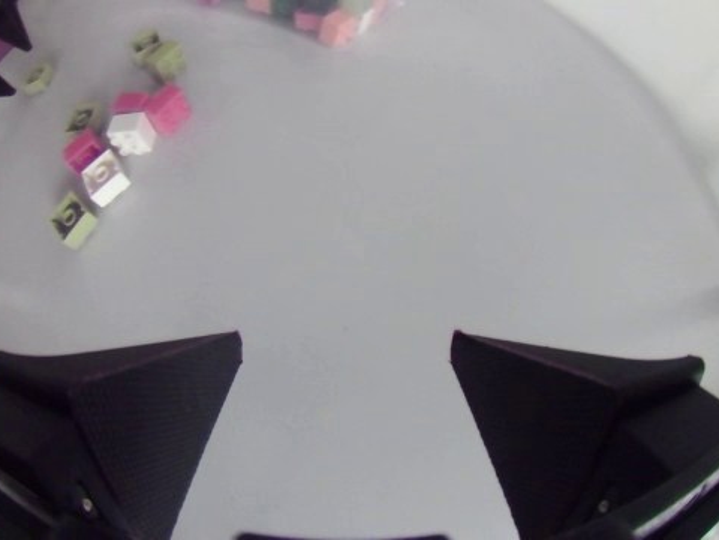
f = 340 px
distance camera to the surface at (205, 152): 23.7 cm
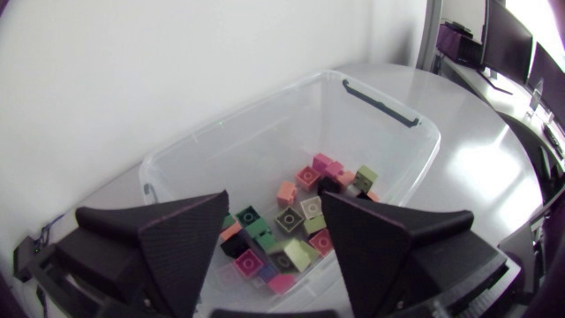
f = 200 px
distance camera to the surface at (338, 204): 9.1 cm
